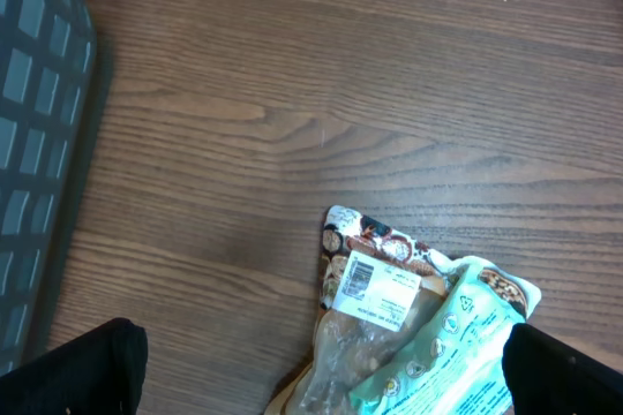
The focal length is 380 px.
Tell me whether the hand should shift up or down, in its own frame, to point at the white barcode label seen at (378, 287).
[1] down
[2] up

1

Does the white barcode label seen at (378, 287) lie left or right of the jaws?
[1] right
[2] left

1

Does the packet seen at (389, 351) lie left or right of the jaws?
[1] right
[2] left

1

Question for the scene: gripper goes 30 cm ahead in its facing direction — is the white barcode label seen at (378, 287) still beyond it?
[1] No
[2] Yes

1

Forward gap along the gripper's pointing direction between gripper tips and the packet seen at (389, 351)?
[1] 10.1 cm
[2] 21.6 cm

1

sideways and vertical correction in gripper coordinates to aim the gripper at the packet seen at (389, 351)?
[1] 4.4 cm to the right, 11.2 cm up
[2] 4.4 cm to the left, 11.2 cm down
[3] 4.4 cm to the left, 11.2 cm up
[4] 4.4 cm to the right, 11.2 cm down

4

